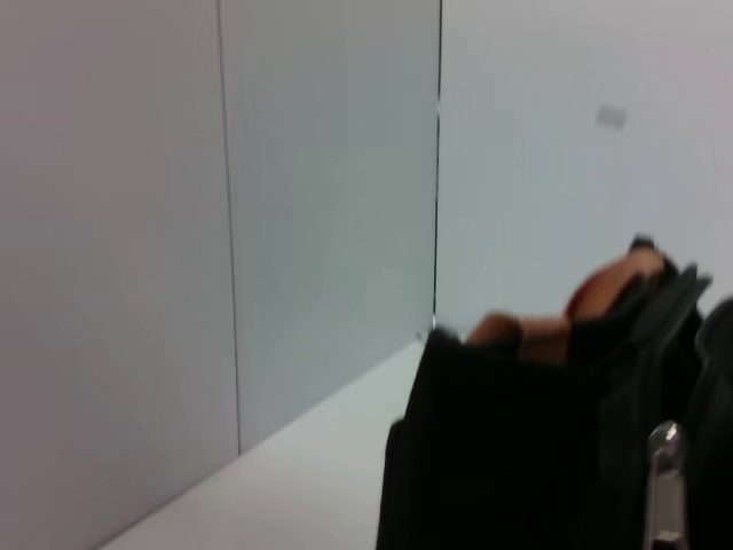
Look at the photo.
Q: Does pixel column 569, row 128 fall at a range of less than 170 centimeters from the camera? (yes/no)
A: yes
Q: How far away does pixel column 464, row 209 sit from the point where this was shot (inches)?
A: 34.3 inches
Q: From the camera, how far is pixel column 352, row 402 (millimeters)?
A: 702 millimeters
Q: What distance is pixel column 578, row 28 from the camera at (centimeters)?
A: 76.7 centimeters
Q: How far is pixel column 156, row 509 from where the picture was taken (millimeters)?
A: 508 millimeters
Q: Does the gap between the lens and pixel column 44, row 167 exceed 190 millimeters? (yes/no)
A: yes
